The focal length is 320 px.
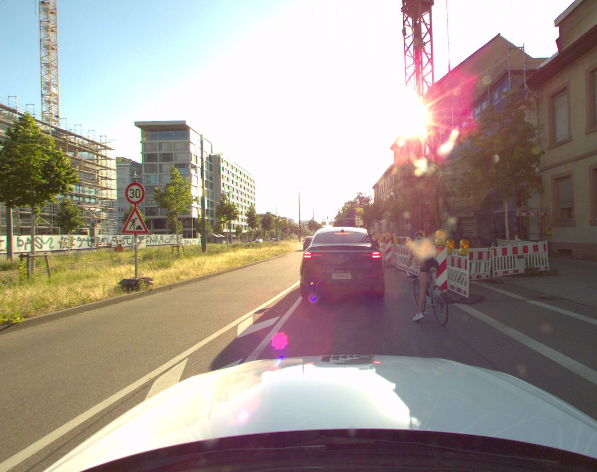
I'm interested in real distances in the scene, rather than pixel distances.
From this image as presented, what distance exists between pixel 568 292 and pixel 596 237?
6.29 meters

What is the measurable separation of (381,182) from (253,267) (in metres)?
52.3

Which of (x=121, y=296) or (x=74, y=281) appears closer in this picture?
(x=121, y=296)

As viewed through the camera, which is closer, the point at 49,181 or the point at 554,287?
the point at 554,287

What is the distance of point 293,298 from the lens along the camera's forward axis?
7997 millimetres

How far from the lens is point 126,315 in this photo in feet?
22.5

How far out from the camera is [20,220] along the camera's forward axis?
177 ft

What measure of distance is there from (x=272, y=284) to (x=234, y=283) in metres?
1.32

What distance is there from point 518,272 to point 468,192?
373 cm

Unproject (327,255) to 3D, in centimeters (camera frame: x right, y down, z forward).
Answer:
(69, 43, 712)

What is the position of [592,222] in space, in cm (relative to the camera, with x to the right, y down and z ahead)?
(1145, -53, 1114)

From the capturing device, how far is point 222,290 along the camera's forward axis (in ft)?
31.3

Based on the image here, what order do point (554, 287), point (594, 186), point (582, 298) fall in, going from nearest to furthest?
point (582, 298) → point (554, 287) → point (594, 186)

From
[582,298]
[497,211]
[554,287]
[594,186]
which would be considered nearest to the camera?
[582,298]

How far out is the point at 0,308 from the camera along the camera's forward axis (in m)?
7.26

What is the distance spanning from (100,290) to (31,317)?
261 cm

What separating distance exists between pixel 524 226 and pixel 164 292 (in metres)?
17.8

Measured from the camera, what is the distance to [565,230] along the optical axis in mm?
12688

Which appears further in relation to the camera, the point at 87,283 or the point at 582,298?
the point at 87,283

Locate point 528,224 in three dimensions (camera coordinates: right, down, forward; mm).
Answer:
(11956, -568, 15300)

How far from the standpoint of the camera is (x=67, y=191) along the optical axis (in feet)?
41.4

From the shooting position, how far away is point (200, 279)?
38.0ft

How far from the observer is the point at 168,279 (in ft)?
35.9
